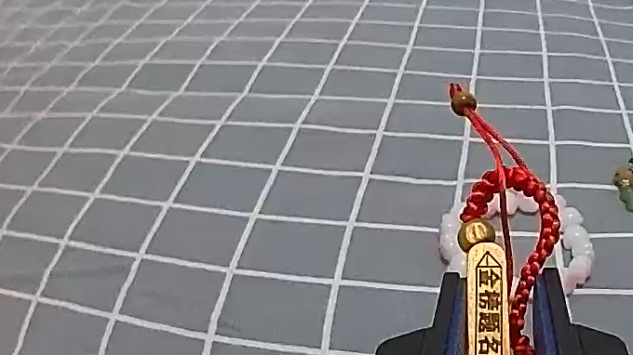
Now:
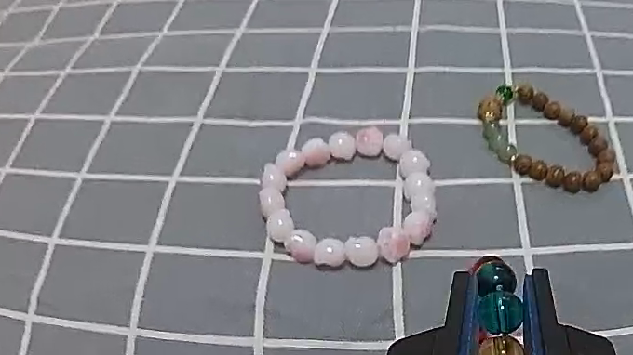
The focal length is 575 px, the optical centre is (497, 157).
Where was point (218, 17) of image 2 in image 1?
[367, 86]
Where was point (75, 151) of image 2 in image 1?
[244, 194]
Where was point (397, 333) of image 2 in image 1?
hidden
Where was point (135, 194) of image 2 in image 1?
[315, 235]
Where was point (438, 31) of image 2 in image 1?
[569, 110]
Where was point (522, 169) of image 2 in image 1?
out of view
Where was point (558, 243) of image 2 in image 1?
out of view
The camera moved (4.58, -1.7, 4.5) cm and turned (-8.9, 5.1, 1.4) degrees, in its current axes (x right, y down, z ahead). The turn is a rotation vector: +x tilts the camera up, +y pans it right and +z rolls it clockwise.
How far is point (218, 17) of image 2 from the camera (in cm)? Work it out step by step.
In image 1: (367, 86)
Lens distortion: too large to triangulate
Estimated depth ≈ 30.4 cm
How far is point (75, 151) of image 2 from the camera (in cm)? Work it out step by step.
In image 1: (244, 194)
Lens distortion: too large to triangulate
Estimated depth ≈ 21.9 cm
